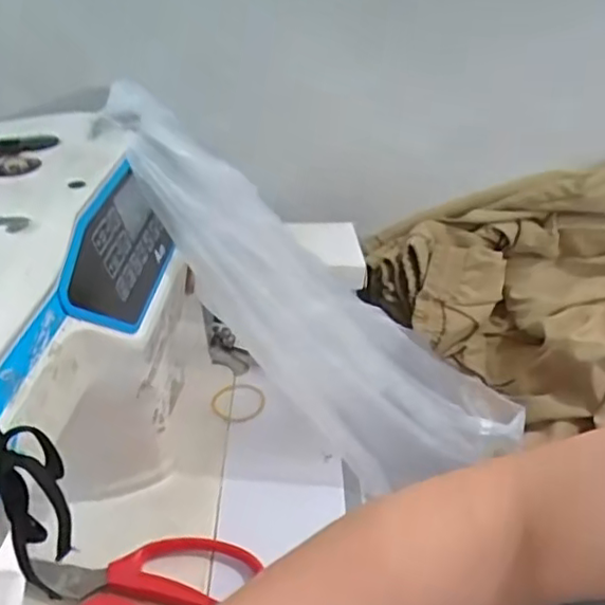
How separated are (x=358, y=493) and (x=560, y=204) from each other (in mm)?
444

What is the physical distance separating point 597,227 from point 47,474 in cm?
67.0

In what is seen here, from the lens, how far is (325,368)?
0.430m

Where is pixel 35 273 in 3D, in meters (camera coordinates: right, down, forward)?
(-0.108, -0.012, 0.261)

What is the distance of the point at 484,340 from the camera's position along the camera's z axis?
0.731 metres

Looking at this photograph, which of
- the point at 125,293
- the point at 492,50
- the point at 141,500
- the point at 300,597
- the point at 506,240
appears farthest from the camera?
the point at 506,240

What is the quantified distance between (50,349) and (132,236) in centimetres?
10.6

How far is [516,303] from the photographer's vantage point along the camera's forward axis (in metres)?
0.731

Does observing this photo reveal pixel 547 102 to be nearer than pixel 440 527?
No

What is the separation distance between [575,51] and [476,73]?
0.091 m

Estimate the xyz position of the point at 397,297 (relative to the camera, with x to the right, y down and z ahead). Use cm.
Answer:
(10.4, -0.5, 70.7)

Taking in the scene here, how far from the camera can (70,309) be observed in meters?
0.281

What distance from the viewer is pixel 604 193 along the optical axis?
708 millimetres

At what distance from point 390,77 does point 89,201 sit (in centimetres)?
40.1

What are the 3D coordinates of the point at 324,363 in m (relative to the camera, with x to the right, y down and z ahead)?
(0.014, 0.040, 0.428)

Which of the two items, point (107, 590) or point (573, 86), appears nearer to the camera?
point (107, 590)

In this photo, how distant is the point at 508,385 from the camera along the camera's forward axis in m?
0.699

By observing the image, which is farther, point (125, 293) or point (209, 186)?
point (209, 186)

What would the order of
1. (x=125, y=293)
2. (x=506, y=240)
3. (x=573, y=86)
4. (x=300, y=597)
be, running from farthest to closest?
(x=506, y=240) → (x=573, y=86) → (x=125, y=293) → (x=300, y=597)

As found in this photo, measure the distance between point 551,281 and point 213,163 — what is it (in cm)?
51.2

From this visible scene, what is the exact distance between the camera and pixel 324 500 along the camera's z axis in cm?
44.2

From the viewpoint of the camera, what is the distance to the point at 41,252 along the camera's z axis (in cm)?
27.2

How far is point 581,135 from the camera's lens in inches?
27.92
